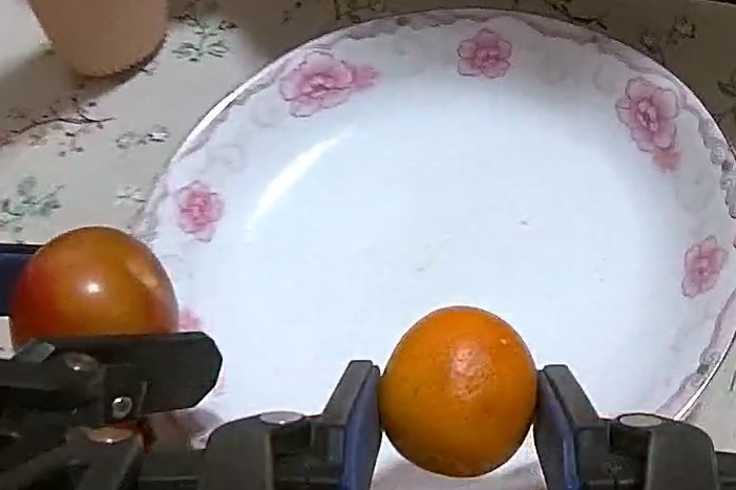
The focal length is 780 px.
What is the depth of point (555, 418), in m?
0.118
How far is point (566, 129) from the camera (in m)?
0.262
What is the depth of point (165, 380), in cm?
15.7
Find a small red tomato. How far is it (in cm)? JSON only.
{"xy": [92, 279], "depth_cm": 16.4}
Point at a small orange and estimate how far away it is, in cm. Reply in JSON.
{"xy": [460, 392], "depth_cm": 12.8}
